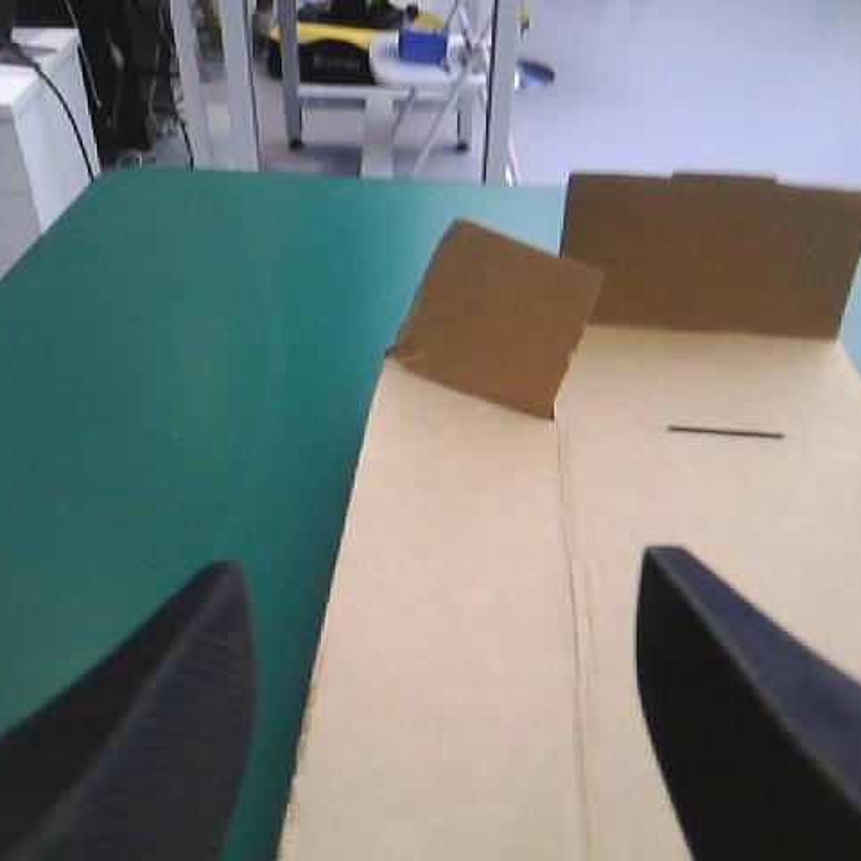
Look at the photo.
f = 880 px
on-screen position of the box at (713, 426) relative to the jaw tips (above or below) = above
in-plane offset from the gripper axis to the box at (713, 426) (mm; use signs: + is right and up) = (152, -119)
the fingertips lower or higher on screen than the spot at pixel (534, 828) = higher
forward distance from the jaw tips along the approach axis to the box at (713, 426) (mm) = 341
